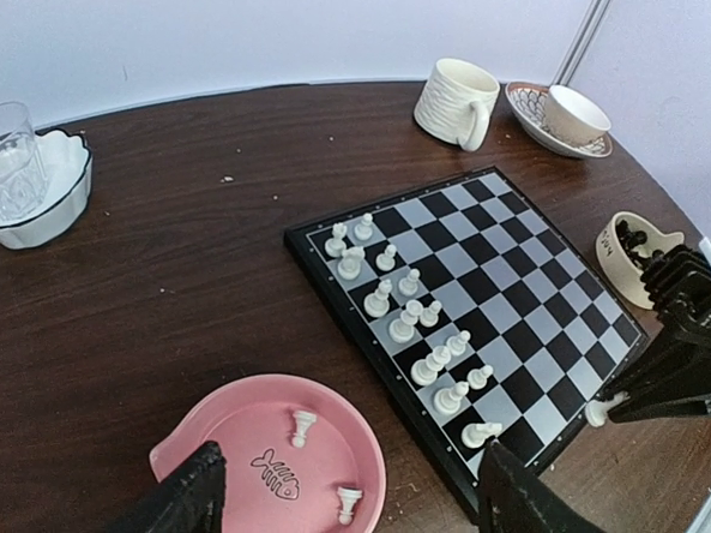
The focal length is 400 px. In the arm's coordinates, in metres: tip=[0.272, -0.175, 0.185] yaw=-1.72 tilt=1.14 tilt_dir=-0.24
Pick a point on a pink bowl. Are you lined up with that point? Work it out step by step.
Pink bowl: pixel (246, 415)
Going straight down, the gripper lands at: (305, 511)
Error right in the image ≈ -0.042 m
Error up in the image ≈ 0.059 m
Image right, in the arm's axes = (cos(yaw), sin(yaw)) = (cos(-1.72), sin(-1.72)) = (-0.149, -0.989)
Image up, in the arm's axes = (-sin(yaw), cos(yaw)) = (0.989, -0.149)
Move = error right · image right + error up · image up = -0.042 · (-0.149, -0.989) + 0.059 · (0.989, -0.149) = (0.065, 0.033) m
Target = tip + move = (0.272, -0.175) + (0.065, 0.033) = (0.337, -0.142) m
Length of the move = √(0.065² + 0.033²) = 0.073 m
Lined up (within 0.02 m)? 0.073 ≥ 0.02, so no
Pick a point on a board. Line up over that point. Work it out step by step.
Board: pixel (510, 281)
Going straight down, the gripper lands at: (305, 511)
Error right in the image ≈ 0.177 m
Error up in the image ≈ 0.193 m
Image right, in the arm's axes = (cos(yaw), sin(yaw)) = (cos(-1.72), sin(-1.72)) = (-0.149, -0.989)
Image up, in the arm's axes = (-sin(yaw), cos(yaw)) = (0.989, -0.149)
Move = error right · image right + error up · image up = 0.177 · (-0.149, -0.989) + 0.193 · (0.989, -0.149) = (0.165, -0.204) m
Target = tip + move = (0.272, -0.175) + (0.165, -0.204) = (0.437, -0.379) m
Length of the move = √(0.165² + (-0.204)²) = 0.262 m
Lined up already (within 0.02 m)? 0.262 ≥ 0.02, so no
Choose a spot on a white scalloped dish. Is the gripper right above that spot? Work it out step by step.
White scalloped dish: pixel (67, 160)
Going straight down, the gripper lands at: (305, 511)
Error right in the image ≈ -0.274 m
Error up in the image ≈ 0.275 m
Image right, in the arm's axes = (cos(yaw), sin(yaw)) = (cos(-1.72), sin(-1.72)) = (-0.149, -0.989)
Image up, in the arm's axes = (-sin(yaw), cos(yaw)) = (0.989, -0.149)
Move = error right · image right + error up · image up = -0.274 · (-0.149, -0.989) + 0.275 · (0.989, -0.149) = (0.313, 0.230) m
Target = tip + move = (0.272, -0.175) + (0.313, 0.230) = (0.585, 0.055) m
Length of the move = √(0.313² + 0.230²) = 0.388 m
Lined up (within 0.02 m)? 0.388 ≥ 0.02, so no
